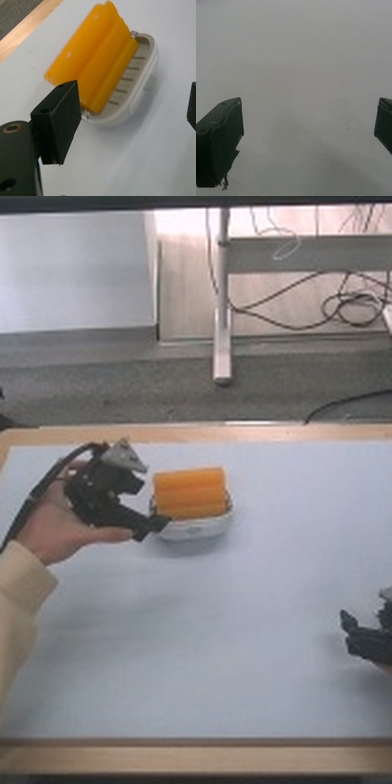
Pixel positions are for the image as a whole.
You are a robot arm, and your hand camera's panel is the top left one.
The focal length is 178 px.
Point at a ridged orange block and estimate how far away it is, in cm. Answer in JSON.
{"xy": [95, 61], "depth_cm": 18.7}
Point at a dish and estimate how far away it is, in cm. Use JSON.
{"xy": [133, 92], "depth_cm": 20.2}
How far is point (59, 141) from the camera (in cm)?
8.1
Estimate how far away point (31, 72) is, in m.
0.279
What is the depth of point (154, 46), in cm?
21.9
